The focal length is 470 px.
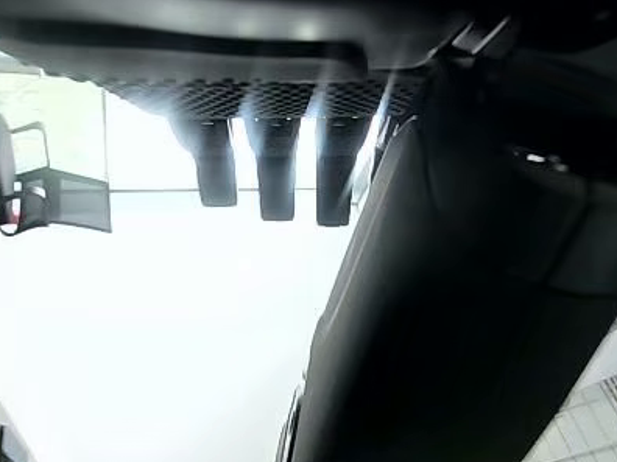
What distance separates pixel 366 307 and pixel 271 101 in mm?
39

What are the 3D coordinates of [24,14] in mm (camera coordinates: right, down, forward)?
(-38, -29, 61)

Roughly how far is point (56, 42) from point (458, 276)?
6.5cm

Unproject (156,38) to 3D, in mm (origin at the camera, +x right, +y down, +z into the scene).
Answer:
(-21, -27, 63)

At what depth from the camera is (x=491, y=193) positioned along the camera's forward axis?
2.37 inches

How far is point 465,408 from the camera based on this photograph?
75 mm

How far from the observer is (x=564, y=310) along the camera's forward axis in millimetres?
66

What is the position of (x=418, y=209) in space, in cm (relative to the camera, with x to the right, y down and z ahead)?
(1.5, -0.3, 6.6)

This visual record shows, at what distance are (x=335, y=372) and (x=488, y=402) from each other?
26mm

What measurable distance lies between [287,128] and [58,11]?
47mm

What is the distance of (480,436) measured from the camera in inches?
3.04

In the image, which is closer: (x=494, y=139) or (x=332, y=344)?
(x=494, y=139)

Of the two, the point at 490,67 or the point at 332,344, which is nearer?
the point at 490,67

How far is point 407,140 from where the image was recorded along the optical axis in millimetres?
67

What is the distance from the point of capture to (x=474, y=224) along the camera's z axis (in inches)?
2.46

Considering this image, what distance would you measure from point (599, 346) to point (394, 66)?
5.2 centimetres

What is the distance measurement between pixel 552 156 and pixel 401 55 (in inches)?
0.93

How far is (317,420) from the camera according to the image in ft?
0.294

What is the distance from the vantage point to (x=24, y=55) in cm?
6.8

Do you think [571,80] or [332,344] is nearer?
[571,80]

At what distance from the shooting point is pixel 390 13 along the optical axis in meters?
0.057
